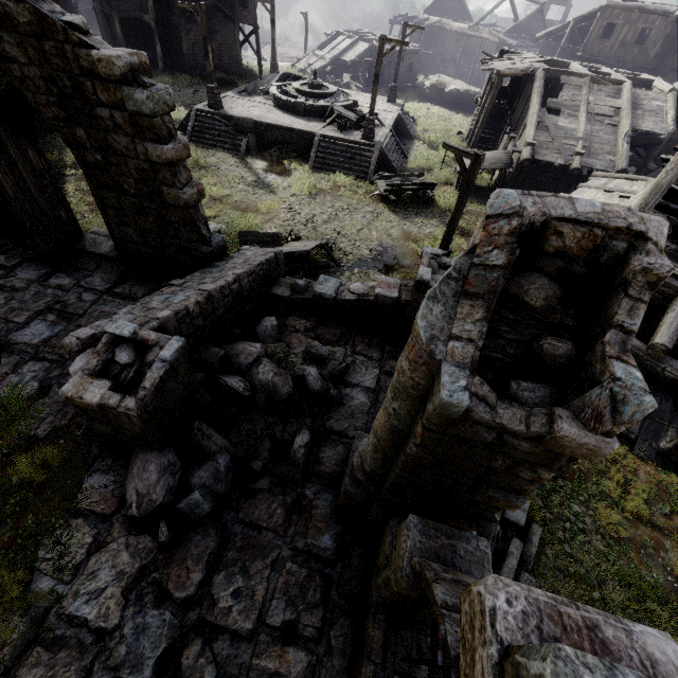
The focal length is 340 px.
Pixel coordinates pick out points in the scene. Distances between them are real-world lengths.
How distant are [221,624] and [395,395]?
4353 mm

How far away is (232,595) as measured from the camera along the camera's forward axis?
16.8 feet

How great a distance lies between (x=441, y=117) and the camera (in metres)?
31.9

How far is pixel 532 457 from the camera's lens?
9.80 ft

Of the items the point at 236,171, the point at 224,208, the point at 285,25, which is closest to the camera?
the point at 224,208

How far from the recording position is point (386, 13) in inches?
2852

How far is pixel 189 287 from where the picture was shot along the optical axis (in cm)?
786

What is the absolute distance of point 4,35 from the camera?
6.48 metres

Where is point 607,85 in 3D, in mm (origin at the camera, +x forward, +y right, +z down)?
(19078, 15113, -14279)

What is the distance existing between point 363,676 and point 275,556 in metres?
2.04

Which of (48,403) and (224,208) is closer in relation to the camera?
(48,403)

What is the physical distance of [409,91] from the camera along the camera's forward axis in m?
35.8

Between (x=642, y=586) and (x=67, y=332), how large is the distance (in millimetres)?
13307

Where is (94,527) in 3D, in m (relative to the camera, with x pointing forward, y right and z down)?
(5.52, -3.97, 3.06)

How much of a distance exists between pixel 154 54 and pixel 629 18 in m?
39.9

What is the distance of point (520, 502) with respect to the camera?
3527 millimetres

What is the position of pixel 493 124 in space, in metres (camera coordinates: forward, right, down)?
(25.67, 11.67, -16.25)

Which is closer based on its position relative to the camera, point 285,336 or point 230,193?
point 285,336

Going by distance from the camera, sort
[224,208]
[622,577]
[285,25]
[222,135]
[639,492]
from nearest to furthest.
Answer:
[622,577], [639,492], [224,208], [222,135], [285,25]

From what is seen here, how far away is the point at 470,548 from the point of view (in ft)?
11.3

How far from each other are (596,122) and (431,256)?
1854 centimetres

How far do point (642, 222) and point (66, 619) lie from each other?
8039 mm

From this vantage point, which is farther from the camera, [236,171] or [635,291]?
[236,171]
